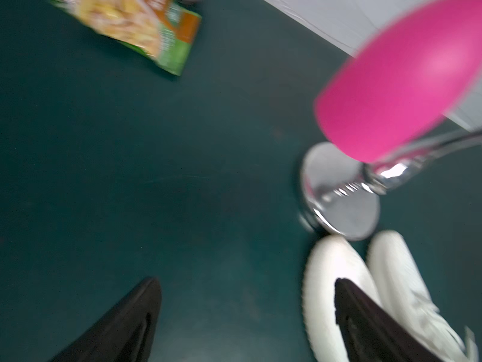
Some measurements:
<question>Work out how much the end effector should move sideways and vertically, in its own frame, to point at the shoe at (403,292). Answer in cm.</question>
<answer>In the end effector's frame, pointing the fingers straight at the shoe at (403,292) calls for a shift of 20.2 cm to the right and 15.5 cm down.</answer>
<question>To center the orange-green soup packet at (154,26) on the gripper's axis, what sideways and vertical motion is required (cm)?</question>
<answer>The gripper should go 12.0 cm to the left and 13.1 cm up.</answer>
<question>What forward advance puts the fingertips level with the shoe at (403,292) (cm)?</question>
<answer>Estimated 10.6 cm.</answer>
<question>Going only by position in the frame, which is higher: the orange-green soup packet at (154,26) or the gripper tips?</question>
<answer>The orange-green soup packet at (154,26) is higher in the frame.</answer>
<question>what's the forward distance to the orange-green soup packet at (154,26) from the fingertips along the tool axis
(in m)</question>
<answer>Close to 0.255 m.</answer>
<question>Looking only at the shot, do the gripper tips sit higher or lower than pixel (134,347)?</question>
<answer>The gripper tips are higher in the shot.</answer>
